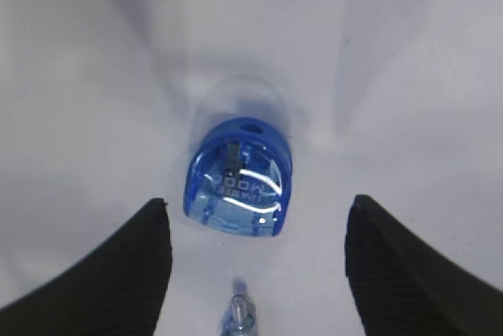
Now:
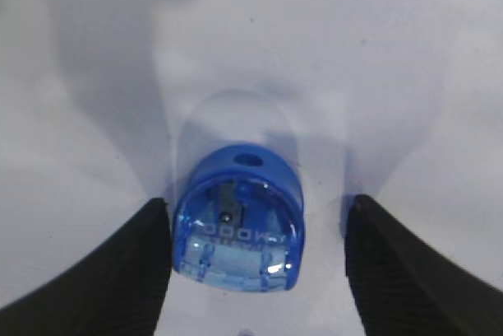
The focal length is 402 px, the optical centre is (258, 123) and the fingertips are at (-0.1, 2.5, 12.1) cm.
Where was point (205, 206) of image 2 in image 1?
[213, 162]
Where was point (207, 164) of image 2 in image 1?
[217, 130]
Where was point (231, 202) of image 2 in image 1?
[235, 160]
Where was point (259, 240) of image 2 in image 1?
[254, 191]
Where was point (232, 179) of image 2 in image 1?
[237, 140]
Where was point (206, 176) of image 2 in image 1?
[217, 138]
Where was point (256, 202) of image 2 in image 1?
[255, 160]
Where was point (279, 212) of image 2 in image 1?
[272, 170]
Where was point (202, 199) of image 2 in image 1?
[212, 156]
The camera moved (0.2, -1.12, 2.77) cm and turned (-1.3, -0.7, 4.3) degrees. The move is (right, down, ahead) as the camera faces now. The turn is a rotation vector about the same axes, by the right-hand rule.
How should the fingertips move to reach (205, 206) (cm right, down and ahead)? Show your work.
Same point in image 1: (213, 162)
Lens distortion: small
With the camera's turn undone = (213, 162) rotated by (1.3, 0.7, -4.3) degrees = (221, 156)
Disparity in y = 156 - 206 = -50 px
Pixels from centre = 156 - 123 = 33 px
Depth = (focal length * move down - pixels from centre * move ahead) / disparity = (402 * (-1.12) - 33 * 2.77) / (-50) = (-450.24 - 91.41) / (-50) = -541.65 / (-50) = 10.8 cm
Right of the camera = (x - centre x) * depth / focal length = (205 - 258) * 10.8 / 402 = -1.4 cm
Down from the camera = (y - centre y) * depth / focal length = (206 - 123) * 10.8 / 402 = 2.2 cm
Offset = (right, down, depth) - fingertips = (-1.4, 2.2, 10.8) - (-0.1, 2.5, 12.1) = (-1.3, -0.3, -1.3) cm
Between the fingers? yes
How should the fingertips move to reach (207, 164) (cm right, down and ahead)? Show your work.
Same point in image 1: (217, 130)
Lens distortion: small
With the camera's turn undone = (217, 130) rotated by (1.3, 0.7, -4.3) degrees = (222, 124)
Disparity in y = 124 - 164 = -40 px
Pixels from centre = 124 - 123 = 1 px
Depth = (focal length * move down - pixels from centre * move ahead) / disparity = (402 * (-1.12) - 1 * 2.77) / (-40) = (-450.24 - 2.77) / (-40) = -453.01 / (-40) = 11.3 cm
Right of the camera = (x - centre x) * depth / focal length = (207 - 258) * 11.3 / 402 = -1.4 cm
Down from the camera = (y - centre y) * depth / focal length = (164 - 123) * 11.3 / 402 = 1.2 cm
Offset = (right, down, depth) - fingertips = (-1.4, 1.2, 11.3) - (-0.1, 2.5, 12.1) = (-1.3, -1.3, -0.8) cm
Between the fingers? maybe
